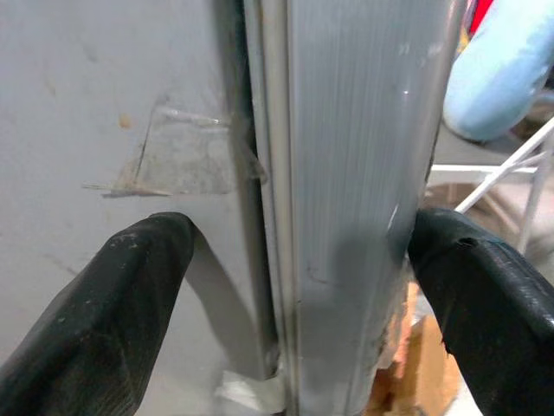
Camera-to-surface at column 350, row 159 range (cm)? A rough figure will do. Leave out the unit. 7
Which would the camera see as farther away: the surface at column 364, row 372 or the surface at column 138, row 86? surface at column 364, row 372
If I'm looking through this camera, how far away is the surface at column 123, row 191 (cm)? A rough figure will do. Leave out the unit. 10
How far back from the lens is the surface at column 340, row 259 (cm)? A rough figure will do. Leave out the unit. 9
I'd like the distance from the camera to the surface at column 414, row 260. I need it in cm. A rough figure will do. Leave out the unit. 10
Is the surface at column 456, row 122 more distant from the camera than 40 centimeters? yes
